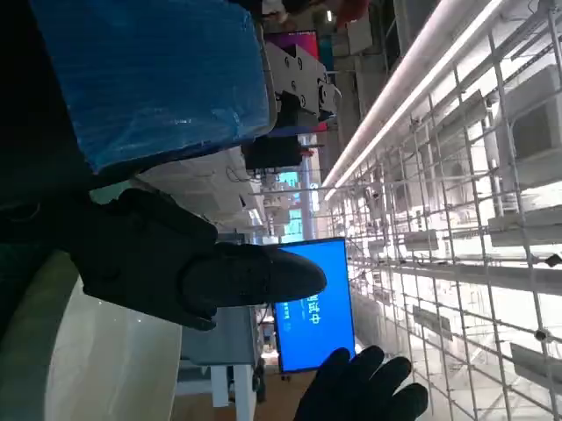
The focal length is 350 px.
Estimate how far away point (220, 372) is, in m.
1.159
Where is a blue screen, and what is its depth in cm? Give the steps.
Pixel: (312, 307)
Endpoints: (274, 308), (350, 302)
Span in pixels = sqrt((350 - 274)**2 + (308 - 302)**2) = 76 px
True span ~ 31.5 cm
Distance = focal length * true span / span in pixels = 350 * 31.5 / 76 = 145.1 cm
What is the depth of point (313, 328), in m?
1.407
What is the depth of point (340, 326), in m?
1.413
